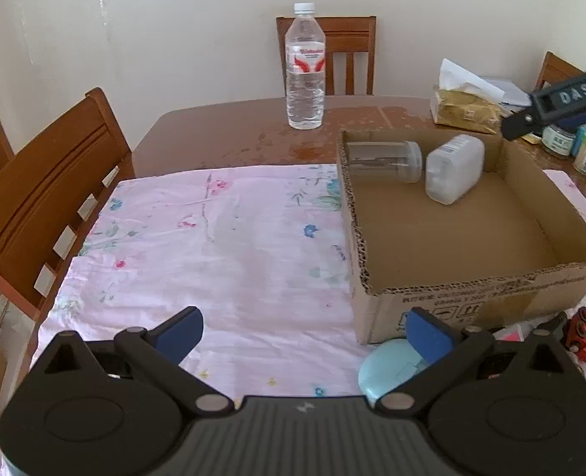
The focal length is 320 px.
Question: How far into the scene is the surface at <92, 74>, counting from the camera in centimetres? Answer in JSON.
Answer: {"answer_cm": 107.6}

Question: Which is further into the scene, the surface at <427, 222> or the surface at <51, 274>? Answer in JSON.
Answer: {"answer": "surface at <51, 274>"}

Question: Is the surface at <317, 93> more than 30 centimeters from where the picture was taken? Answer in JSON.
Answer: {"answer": true}

